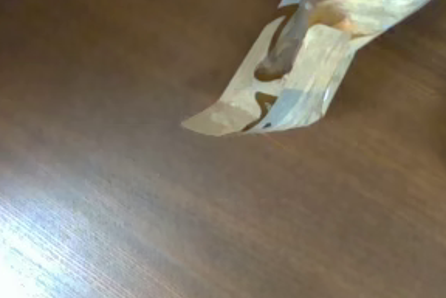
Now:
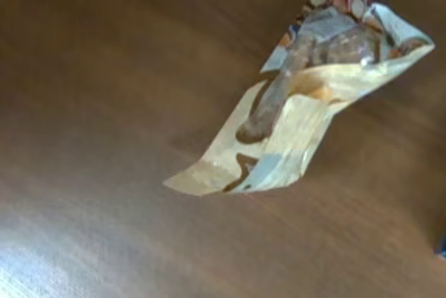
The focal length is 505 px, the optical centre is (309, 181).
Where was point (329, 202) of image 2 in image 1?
[351, 142]
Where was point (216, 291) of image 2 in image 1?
[237, 234]
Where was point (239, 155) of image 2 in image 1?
[258, 94]
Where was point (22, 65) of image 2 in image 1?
[32, 7]
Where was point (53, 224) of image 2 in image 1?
[72, 169]
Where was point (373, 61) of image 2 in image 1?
out of view
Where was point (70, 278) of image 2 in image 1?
[91, 223]
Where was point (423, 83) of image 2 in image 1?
out of view
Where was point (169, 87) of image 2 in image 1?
[184, 26]
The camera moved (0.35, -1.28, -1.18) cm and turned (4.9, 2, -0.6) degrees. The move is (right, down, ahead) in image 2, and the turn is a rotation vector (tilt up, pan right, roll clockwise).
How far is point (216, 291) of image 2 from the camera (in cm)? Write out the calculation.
Match in image 1: (237, 234)
Lens distortion: small
Without the rotation = (237, 234) rotated by (-4.9, -2, 0.6) degrees = (217, 278)
Shift in y = 278 - 291 = -13 px
Pixels from centre = 278 - 181 = 97 px
Depth = (focal length * move down - pixels from centre * move ahead) / shift = (505 * (-1.28) - 97 * (-1.18)) / (-13) = (-646.4 - (-114.46)) / (-13) = -531.94 / (-13) = 40.9 cm
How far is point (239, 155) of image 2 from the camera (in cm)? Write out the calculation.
Match in image 1: (258, 94)
Lens distortion: small
Without the rotation = (258, 94) rotated by (-4.9, -2, 0.6) degrees = (241, 137)
Shift in y = 137 - 155 = -18 px
Pixels from centre = 137 - 181 = -44 px
Depth = (focal length * move down - pixels from centre * move ahead) / shift = (505 * (-1.28) - (-44) * (-1.18)) / (-18) = (-646.4 - 51.92) / (-18) = -698.32 / (-18) = 38.8 cm
